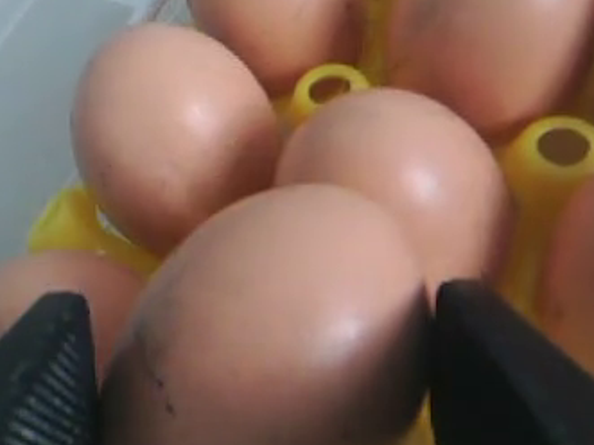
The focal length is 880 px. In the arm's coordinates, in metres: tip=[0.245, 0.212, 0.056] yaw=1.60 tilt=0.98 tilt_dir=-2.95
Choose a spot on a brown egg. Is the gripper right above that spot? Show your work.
Brown egg: pixel (252, 431)
Spot straight below the gripper: (259, 355)
Error right in the image ≈ 0.003 m
Error up in the image ≈ -0.013 m
Image right, in the arm's axes = (cos(yaw), sin(yaw)) = (cos(1.60), sin(1.60)) = (-0.029, 1.000)
Image up, in the arm's axes = (-sin(yaw), cos(yaw)) = (-1.000, -0.029)
Move = error right × image right + error up × image up = 0.003 × (-0.029, 1.000) + (-0.013) × (-1.000, -0.029) = (0.013, 0.003) m
Goal = tip + move = (0.245, 0.212) + (0.013, 0.003) = (0.258, 0.215) m
Length of the move = √(0.013² + 0.003²) = 0.013 m
Lined up (within 0.02 m)? 0.013 < 0.02, so yes
